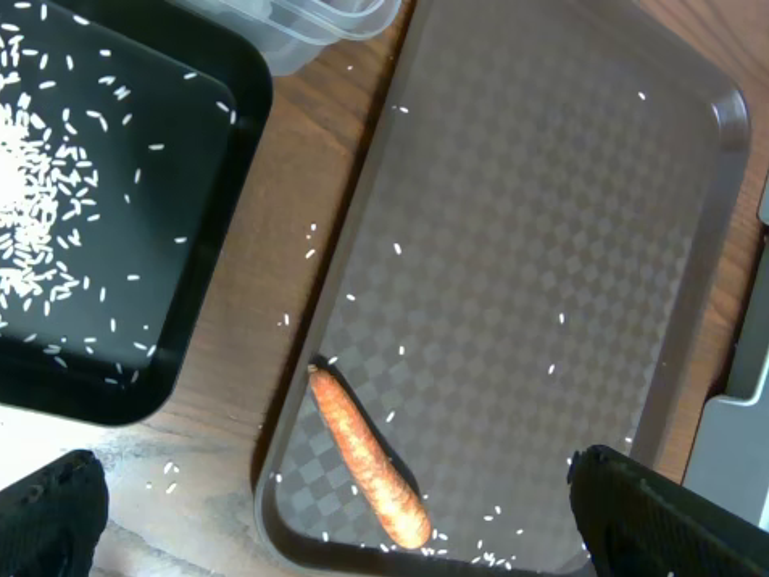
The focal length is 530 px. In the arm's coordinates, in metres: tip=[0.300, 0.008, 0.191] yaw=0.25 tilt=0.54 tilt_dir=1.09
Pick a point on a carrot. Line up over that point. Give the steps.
Carrot: at (389, 493)
Spot straight below the gripper: (194, 332)
Offset right in the picture ≈ 0.105 m
Offset up in the picture ≈ -0.094 m
Picture right, in the arm's axes = (cos(yaw), sin(yaw)) = (cos(0.25), sin(0.25)) = (0.969, 0.247)
Picture up, in the arm's axes = (-sin(yaw), cos(yaw)) = (-0.247, 0.969)
Move = offset right × picture right + offset up × picture up = 0.105 × (0.969, 0.247) + (-0.094) × (-0.247, 0.969) = (0.125, -0.065) m
Goal = tip + move = (0.300, 0.008) + (0.125, -0.065) = (0.425, -0.057) m
Length of the move = √(0.125² + (-0.065)²) = 0.141 m
Lined up to begin with (within 0.02 m)? 0.141 ≥ 0.02, so no
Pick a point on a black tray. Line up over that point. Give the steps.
Black tray: at (547, 187)
Spot straight below the gripper: (194, 332)
Offset right in the picture ≈ 0.231 m
Offset up in the picture ≈ 0.090 m
Picture right, in the arm's axes = (cos(yaw), sin(yaw)) = (cos(0.25), sin(0.25)) = (0.969, 0.247)
Picture up, in the arm's axes = (-sin(yaw), cos(yaw)) = (-0.247, 0.969)
Move = offset right × picture right + offset up × picture up = 0.231 × (0.969, 0.247) + 0.090 × (-0.247, 0.969) = (0.202, 0.144) m
Goal = tip + move = (0.300, 0.008) + (0.202, 0.144) = (0.502, 0.152) m
Length of the move = √(0.202² + 0.144²) = 0.248 m
Lined up to begin with (within 0.02 m)? 0.248 ≥ 0.02, so no
